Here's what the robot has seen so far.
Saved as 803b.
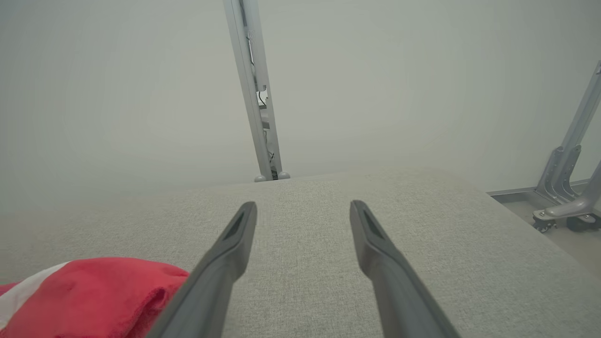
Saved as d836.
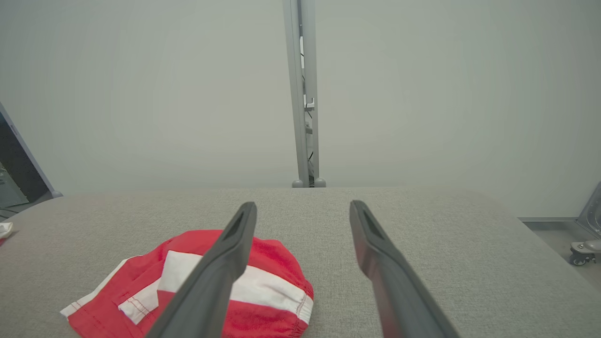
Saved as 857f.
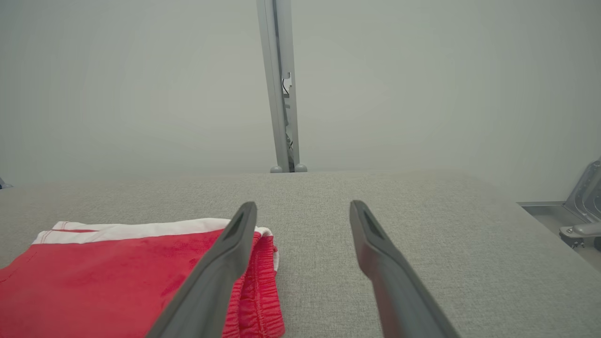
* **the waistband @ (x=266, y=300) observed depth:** 0.18 meters
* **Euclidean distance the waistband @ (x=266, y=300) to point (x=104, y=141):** 0.80 meters
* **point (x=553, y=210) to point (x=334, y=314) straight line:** 1.03 meters
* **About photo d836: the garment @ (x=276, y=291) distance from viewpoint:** 0.20 meters
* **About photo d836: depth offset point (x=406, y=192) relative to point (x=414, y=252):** 0.15 meters
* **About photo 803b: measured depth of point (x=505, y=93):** 0.65 meters
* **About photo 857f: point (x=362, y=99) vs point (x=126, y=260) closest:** Point (x=126, y=260)
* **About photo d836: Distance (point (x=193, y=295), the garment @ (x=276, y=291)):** 0.15 meters
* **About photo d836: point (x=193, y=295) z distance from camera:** 0.06 meters
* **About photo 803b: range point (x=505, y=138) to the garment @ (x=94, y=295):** 1.01 meters
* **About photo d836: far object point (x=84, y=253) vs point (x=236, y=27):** Point (x=236, y=27)
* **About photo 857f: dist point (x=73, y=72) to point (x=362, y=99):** 0.78 meters
